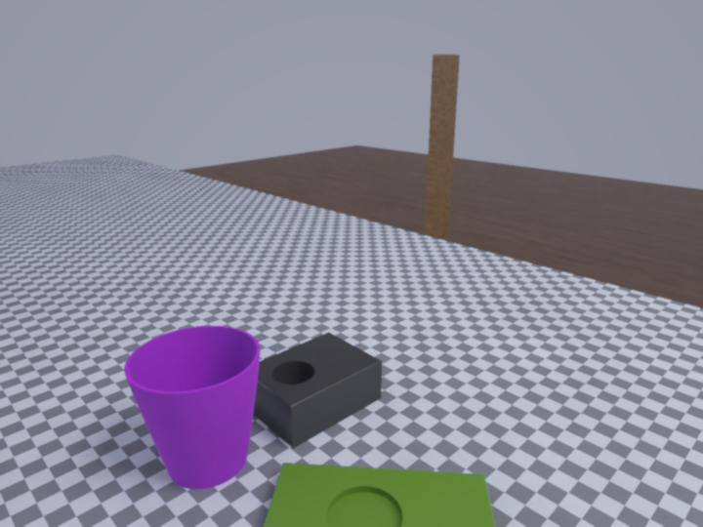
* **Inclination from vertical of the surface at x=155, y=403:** 9°
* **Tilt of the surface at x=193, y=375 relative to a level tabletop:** 80°
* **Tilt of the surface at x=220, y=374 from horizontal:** 80°
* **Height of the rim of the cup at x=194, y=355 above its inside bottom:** 5.4 centimeters
